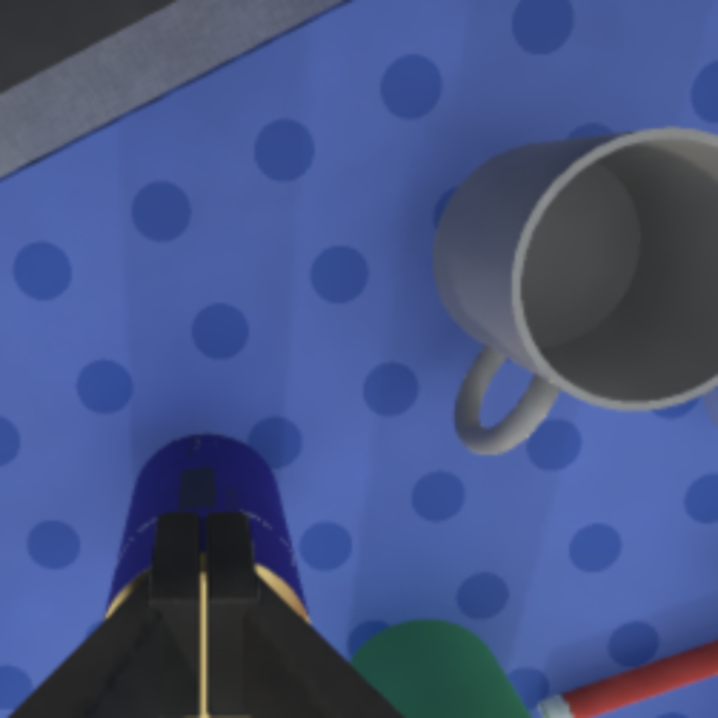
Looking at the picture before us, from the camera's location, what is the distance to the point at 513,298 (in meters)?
0.259

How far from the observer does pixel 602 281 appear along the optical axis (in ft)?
1.158

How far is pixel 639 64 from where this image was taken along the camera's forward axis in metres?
0.340

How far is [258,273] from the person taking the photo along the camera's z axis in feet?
1.074

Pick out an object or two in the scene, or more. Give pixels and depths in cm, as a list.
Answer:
- marker (650, 679): 39.4 cm

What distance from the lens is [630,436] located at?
0.377 m

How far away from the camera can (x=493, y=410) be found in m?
0.361
